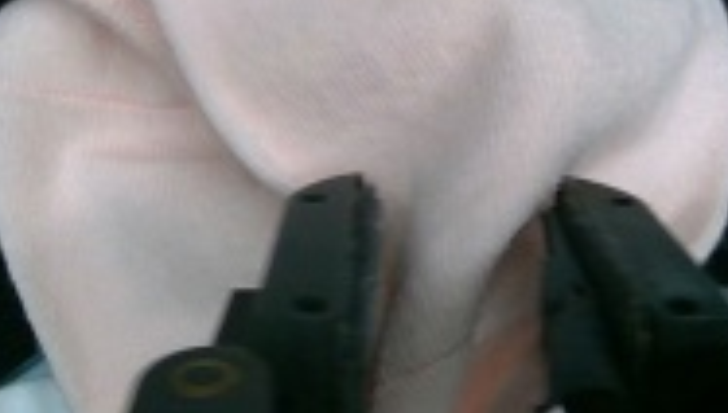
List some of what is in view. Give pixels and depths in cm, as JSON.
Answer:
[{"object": "pink sock", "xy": [344, 33], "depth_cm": 9.8}]

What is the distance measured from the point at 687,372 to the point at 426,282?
32 mm

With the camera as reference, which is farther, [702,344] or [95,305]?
[95,305]

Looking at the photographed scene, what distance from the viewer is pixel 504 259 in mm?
95

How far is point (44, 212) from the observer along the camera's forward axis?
0.105m

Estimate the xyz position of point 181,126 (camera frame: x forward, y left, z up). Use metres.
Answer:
(0.107, 0.023, 0.010)

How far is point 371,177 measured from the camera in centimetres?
9.8

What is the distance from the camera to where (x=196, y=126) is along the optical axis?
0.107 metres

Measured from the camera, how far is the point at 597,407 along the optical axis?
0.248 feet

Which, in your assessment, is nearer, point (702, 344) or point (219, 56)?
point (702, 344)

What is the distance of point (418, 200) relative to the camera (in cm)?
9.6

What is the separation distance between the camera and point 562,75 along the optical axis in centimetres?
8.9

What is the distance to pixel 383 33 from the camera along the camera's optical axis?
0.315 feet

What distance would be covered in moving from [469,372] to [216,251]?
34 millimetres

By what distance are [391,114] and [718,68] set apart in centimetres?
3.9

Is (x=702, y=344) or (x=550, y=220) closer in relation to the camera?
(x=702, y=344)

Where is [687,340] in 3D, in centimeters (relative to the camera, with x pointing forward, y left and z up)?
(6.9, -2.7, -1.1)
